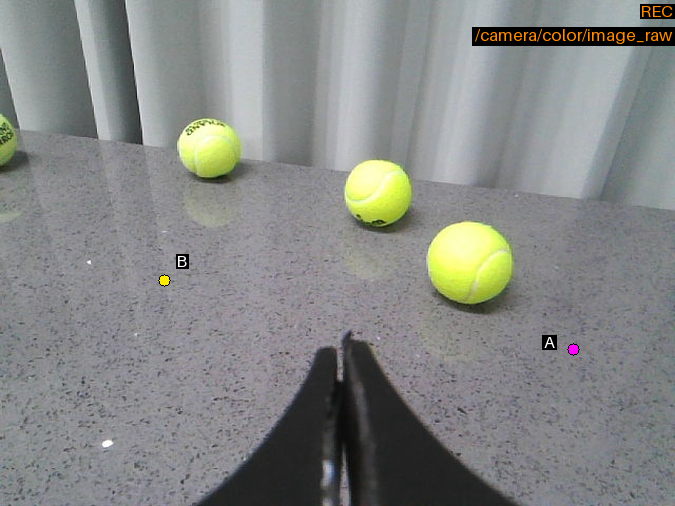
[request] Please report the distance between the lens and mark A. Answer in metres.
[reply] 0.389 meters
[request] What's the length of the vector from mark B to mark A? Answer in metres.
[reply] 0.324 meters
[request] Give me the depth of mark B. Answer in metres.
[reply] 0.430 meters
